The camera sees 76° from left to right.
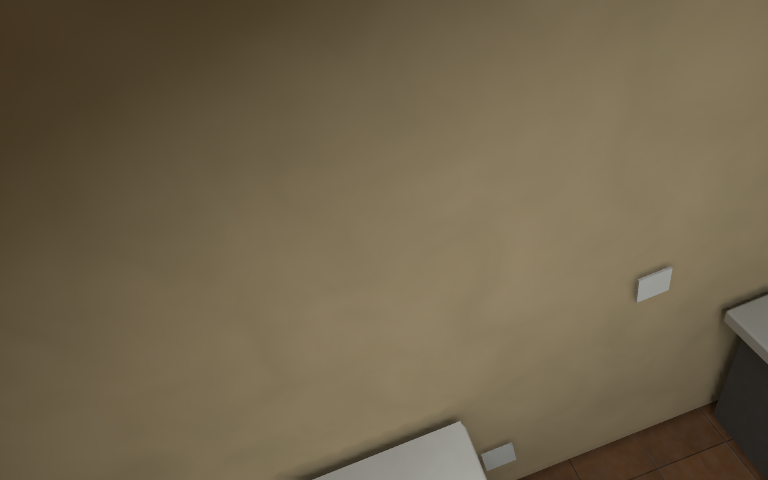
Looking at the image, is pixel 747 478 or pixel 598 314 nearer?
pixel 598 314

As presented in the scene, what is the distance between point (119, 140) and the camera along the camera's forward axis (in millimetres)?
948

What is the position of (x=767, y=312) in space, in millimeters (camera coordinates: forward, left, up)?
(1854, -1442, -273)

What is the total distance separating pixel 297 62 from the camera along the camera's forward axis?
3.079 feet

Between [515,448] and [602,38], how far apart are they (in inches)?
74.18

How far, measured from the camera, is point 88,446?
1.512 m

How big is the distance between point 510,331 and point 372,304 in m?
0.549

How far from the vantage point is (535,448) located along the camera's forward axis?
236.4cm

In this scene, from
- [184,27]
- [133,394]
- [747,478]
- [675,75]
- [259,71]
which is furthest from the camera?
[747,478]

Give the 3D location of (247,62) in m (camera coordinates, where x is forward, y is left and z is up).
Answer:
(0.916, 0.254, 0.330)

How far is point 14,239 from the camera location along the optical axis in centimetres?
102.3

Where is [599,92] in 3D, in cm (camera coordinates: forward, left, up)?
(115.5, -50.5, 34.5)

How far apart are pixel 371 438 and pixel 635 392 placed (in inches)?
48.91

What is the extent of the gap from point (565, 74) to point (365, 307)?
797 millimetres

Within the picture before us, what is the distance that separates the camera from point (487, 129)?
3.747ft

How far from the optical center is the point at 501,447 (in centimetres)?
222.3

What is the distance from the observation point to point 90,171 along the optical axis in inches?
38.27

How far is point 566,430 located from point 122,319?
1.992m

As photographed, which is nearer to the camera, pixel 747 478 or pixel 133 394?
pixel 133 394

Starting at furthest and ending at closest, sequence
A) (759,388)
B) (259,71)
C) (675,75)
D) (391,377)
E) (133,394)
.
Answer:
(759,388)
(391,377)
(133,394)
(675,75)
(259,71)

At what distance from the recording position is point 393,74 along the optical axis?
100.1 centimetres

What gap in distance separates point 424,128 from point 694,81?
690 mm

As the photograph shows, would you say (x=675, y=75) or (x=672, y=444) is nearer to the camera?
(x=675, y=75)
